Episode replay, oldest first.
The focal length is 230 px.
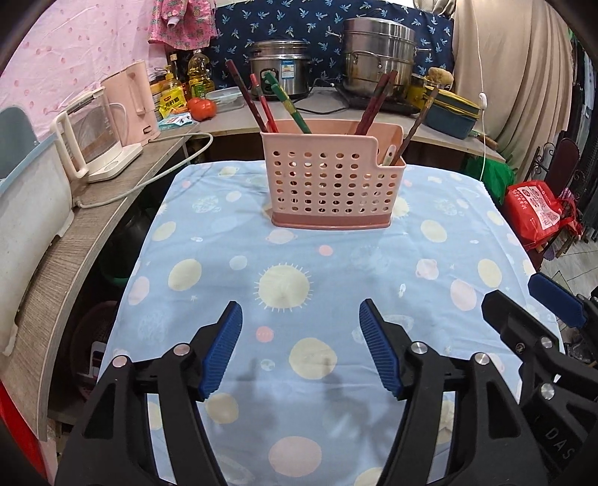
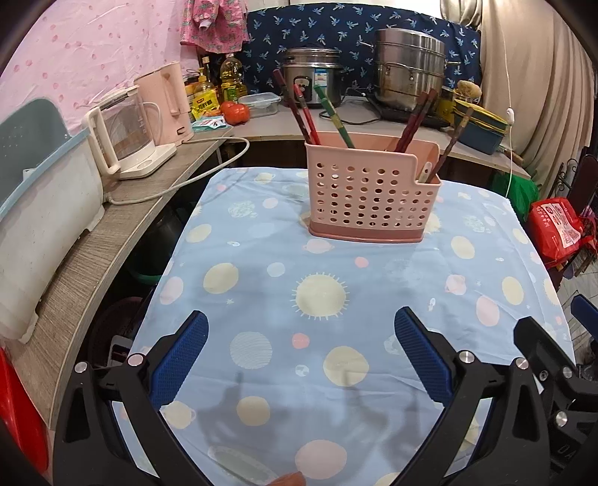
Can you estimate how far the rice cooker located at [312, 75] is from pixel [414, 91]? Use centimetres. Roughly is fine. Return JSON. {"answer_cm": 37}
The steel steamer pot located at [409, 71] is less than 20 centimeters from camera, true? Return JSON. {"answer": false}
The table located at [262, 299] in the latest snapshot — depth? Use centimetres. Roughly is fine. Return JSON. {"answer_cm": 28}
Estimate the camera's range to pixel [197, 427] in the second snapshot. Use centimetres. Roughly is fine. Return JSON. {"answer_cm": 16}
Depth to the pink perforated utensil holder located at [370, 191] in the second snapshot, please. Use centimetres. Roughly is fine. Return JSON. {"answer_cm": 28}
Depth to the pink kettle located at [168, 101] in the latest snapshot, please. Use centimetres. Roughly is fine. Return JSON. {"answer_cm": 45}
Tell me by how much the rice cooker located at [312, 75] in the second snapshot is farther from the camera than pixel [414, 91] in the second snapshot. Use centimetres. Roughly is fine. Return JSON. {"answer_cm": 9}
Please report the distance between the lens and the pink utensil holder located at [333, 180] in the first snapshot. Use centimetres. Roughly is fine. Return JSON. {"answer_cm": 28}
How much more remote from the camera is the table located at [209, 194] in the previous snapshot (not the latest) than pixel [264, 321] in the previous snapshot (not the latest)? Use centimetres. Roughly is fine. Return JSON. {"answer_cm": 17}
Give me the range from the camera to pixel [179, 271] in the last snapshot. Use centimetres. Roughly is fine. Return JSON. {"answer_cm": 32}
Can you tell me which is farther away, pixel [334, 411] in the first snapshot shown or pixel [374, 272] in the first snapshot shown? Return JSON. {"answer": "pixel [374, 272] in the first snapshot shown"}
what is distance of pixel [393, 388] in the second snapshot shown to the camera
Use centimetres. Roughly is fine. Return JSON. {"answer_cm": 19}
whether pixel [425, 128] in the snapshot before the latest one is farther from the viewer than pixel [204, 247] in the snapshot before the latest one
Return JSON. {"answer": true}
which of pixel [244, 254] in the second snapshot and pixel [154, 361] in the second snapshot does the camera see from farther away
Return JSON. {"answer": "pixel [244, 254] in the second snapshot"}
